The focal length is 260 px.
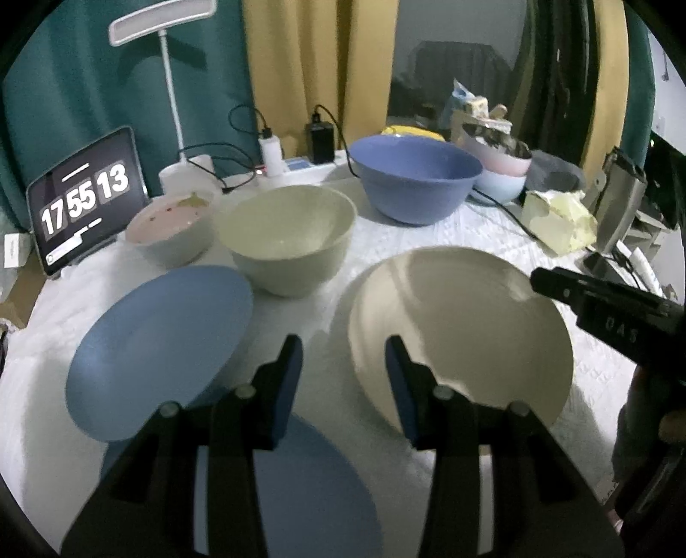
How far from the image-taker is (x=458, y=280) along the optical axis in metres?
0.224

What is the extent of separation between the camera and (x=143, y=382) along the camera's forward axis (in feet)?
0.491

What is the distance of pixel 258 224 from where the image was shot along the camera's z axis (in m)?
0.247

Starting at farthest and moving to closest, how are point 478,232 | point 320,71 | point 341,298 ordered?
point 320,71, point 478,232, point 341,298

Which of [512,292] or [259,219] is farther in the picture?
[259,219]

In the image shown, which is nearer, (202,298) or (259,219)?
(202,298)

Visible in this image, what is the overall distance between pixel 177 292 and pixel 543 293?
0.981ft

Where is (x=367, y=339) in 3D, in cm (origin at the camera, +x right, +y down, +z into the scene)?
(1.9, 4.4, 18.0)

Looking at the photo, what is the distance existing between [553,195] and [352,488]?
1.293 ft

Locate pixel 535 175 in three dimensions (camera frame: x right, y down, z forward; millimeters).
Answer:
(341, -176, 337)

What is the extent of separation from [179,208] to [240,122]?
0.206 m

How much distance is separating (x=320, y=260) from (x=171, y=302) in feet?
0.483

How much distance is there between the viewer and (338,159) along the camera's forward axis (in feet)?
1.322

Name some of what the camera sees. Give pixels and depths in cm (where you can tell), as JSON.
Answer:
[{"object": "clock tablet", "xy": [86, 198]}, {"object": "cream plate", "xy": [463, 326], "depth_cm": 19.7}, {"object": "lamp", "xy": [163, 23]}, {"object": "cream bowl", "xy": [287, 236], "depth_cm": 27.2}, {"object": "small pink bowl", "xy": [172, 228]}, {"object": "large blue bowl", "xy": [416, 185], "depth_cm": 23.0}]

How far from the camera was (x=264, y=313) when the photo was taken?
0.218 m

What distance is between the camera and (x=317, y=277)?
0.203 m

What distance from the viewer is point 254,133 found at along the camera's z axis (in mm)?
378

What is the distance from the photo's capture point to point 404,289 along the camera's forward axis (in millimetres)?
220
